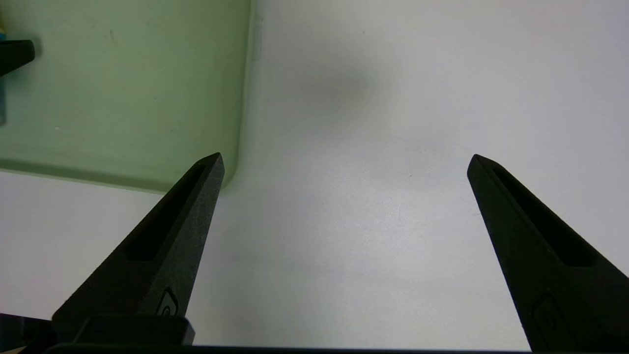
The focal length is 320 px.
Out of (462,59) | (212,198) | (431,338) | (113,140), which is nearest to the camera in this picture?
(212,198)

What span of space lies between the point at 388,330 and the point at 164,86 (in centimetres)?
27.6

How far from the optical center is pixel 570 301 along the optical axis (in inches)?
2.61

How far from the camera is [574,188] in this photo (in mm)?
249

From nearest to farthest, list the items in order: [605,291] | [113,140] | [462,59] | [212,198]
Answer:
1. [605,291]
2. [212,198]
3. [462,59]
4. [113,140]

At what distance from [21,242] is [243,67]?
251 millimetres

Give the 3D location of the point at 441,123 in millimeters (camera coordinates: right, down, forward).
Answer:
(95, -43, 243)

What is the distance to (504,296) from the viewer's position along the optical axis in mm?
270

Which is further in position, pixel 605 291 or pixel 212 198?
pixel 212 198

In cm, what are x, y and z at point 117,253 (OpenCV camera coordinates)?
(-4.6, 1.7, 7.3)

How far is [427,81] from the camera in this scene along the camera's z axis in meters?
0.237

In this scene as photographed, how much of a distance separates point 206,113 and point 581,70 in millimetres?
282

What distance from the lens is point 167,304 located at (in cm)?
7.4

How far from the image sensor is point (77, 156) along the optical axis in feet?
0.847

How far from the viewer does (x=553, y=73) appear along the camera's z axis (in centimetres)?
23.3

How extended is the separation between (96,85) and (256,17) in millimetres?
136

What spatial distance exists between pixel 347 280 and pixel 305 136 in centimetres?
12.7

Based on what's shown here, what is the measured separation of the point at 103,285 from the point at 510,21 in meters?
0.279

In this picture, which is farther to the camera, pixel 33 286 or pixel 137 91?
pixel 33 286

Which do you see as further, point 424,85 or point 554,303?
point 424,85

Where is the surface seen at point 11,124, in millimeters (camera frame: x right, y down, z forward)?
(-246, -44, 255)

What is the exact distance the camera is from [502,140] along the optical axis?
0.244 metres

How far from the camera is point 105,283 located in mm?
65
